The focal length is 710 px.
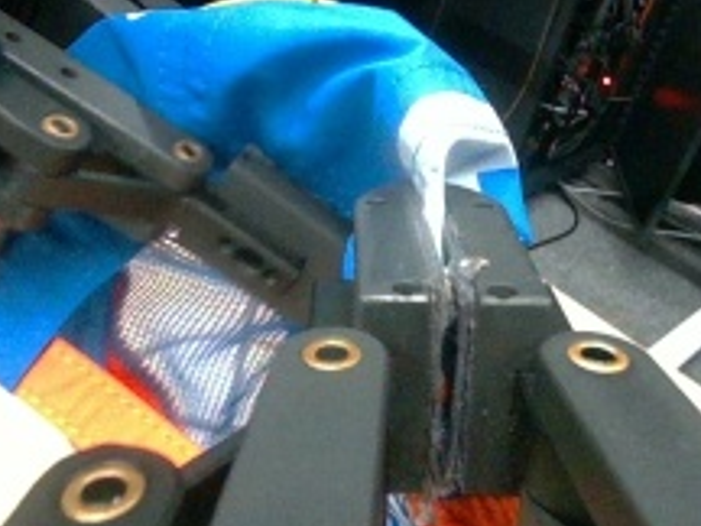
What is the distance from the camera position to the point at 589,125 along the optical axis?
1.994m

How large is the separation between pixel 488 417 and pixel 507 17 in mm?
1554

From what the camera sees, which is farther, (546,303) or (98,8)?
(98,8)

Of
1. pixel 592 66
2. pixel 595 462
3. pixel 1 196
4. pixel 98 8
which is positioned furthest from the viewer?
pixel 592 66

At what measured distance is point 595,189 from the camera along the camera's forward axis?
215.1 cm

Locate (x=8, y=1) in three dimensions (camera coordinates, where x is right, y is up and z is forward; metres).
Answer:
(-0.067, 0.051, 0.134)

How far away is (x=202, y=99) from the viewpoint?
123mm

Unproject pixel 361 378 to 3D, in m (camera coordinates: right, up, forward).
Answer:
(0.001, -0.011, 0.067)

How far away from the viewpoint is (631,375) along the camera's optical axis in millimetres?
68

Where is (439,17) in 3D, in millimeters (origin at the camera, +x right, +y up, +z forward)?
(206, 567, 1592)

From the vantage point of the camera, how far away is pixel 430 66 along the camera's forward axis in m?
0.115

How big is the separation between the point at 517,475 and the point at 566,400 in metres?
0.021

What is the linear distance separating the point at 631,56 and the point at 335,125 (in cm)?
206.8

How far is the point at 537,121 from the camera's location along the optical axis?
180.7cm

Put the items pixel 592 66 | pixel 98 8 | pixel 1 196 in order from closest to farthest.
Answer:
1. pixel 1 196
2. pixel 98 8
3. pixel 592 66

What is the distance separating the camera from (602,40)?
194.6 centimetres

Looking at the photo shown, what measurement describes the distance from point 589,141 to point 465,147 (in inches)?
82.42

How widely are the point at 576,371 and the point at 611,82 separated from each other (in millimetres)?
2120

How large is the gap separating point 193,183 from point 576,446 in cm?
8.1

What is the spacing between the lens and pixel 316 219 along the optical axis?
124mm

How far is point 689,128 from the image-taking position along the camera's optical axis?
62.98 inches

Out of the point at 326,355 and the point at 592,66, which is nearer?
the point at 326,355

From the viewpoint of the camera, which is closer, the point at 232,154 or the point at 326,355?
the point at 326,355
